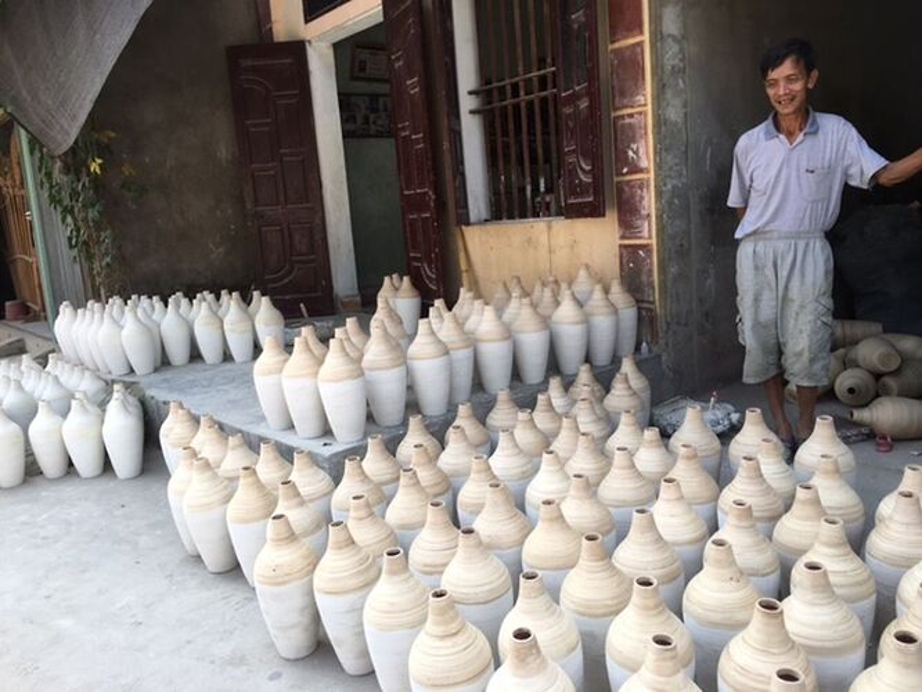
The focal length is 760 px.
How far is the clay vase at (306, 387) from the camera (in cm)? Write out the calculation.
Edges: (297, 336), (307, 439)
Real span ~ 37.7 cm
Span in the image = sqrt((307 - 297)**2 + (439 - 336)**2) = 103 px
Distance = focal length * real span / span in the image = 760 * 37.7 / 103 = 278.2 cm
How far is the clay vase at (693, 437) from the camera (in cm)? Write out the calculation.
Edges: (668, 442), (719, 475)
Real span ~ 19.4 cm
Span in the image = sqrt((719 - 668)**2 + (475 - 442)**2) = 61 px
Distance = focal length * real span / span in the image = 760 * 19.4 / 61 = 241.7 cm
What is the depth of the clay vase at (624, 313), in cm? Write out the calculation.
Edges: (617, 279), (628, 355)
Real span ~ 37.1 cm
Span in the image = sqrt((628 - 617)**2 + (355 - 279)**2) = 77 px
Distance = focal length * real span / span in the image = 760 * 37.1 / 77 = 366.2 cm
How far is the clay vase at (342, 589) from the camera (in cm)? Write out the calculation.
Edges: (349, 530), (340, 665)
Real span ~ 32.4 cm
Span in the image = sqrt((349 - 340)**2 + (665 - 530)**2) = 135 px
Distance = focal length * real span / span in the image = 760 * 32.4 / 135 = 182.4 cm
